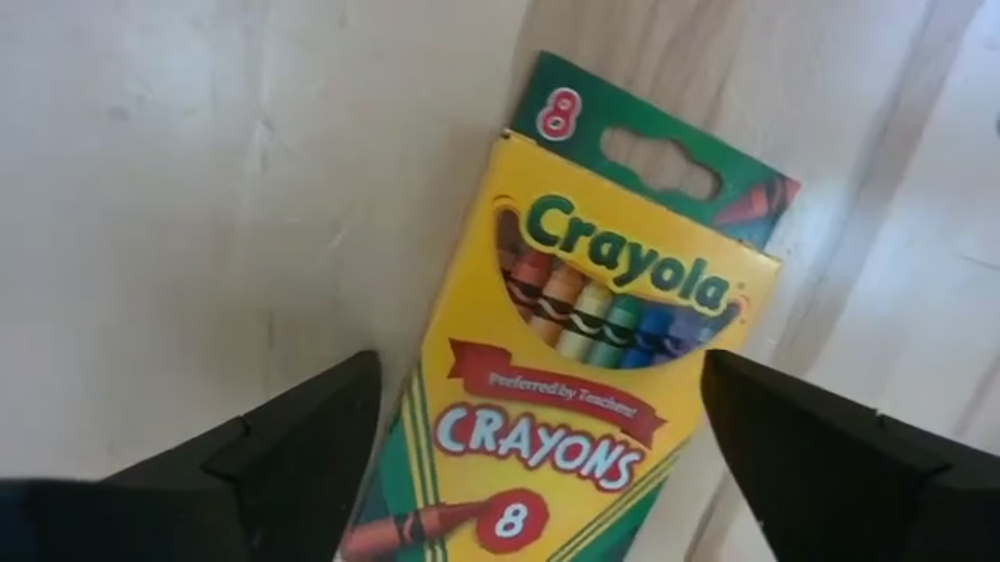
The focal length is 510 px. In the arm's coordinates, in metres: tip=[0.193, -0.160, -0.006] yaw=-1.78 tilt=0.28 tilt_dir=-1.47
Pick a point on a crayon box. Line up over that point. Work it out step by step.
Crayon box: at (602, 352)
Where the gripper would land: (550, 374)
Offset right in the picture ~ 0.010 m
Offset up in the picture ~ 0.005 m
Picture right, in the arm's axes = (cos(yaw), sin(yaw)) = (cos(-1.78), sin(-1.78)) = (-0.208, -0.978)
Picture up, in the arm's axes = (-sin(yaw), cos(yaw)) = (0.978, -0.208)
Move = offset right * picture right + offset up * picture up = 0.010 * (-0.208, -0.978) + 0.005 * (0.978, -0.208) = (0.003, -0.011) m
New position = tip + move = (0.193, -0.160) + (0.003, -0.011) = (0.196, -0.171) m
Distance to move = sqrt(0.003**2 + (-0.011)**2) = 0.011 m
Lined up already (within 0.02 m)? 0.011 < 0.02, so yes
